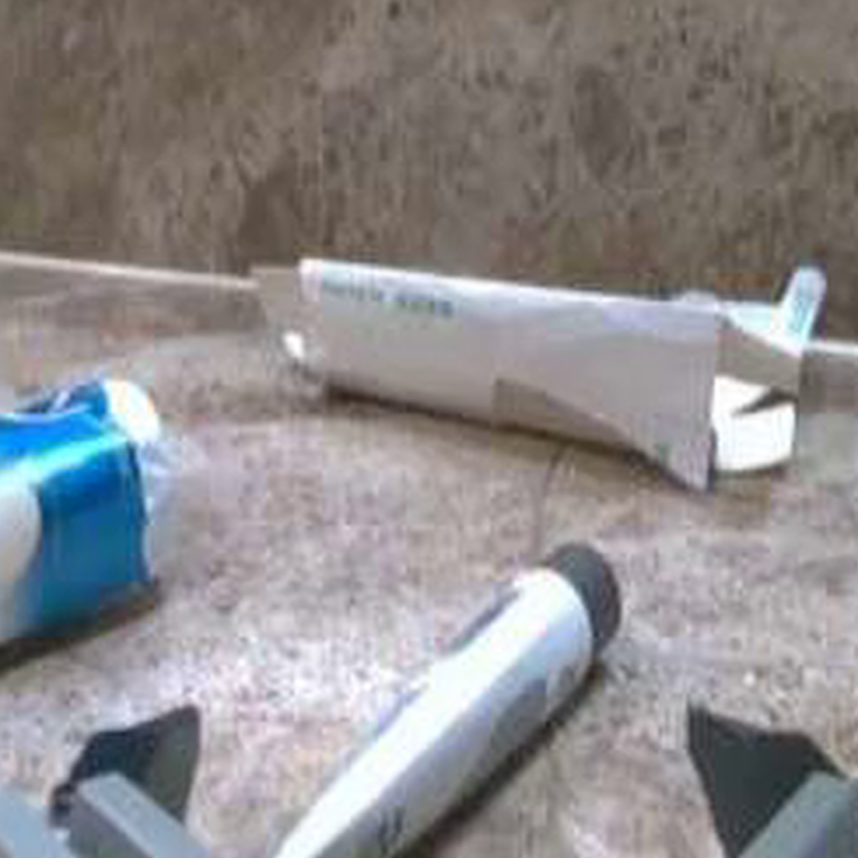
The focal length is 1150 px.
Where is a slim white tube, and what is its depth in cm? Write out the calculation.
Location: (467, 719)
Edges: (411, 690), (501, 773)
Span in pixels = sqrt((501 - 411)^2 + (773 - 690)^2) = 122 px
True span ≈ 2.4 cm
Depth = focal length * true span / span in pixels = 1150 * 2.4 / 122 = 22.6 cm
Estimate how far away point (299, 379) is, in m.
0.387
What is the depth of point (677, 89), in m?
0.394
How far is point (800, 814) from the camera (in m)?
0.152
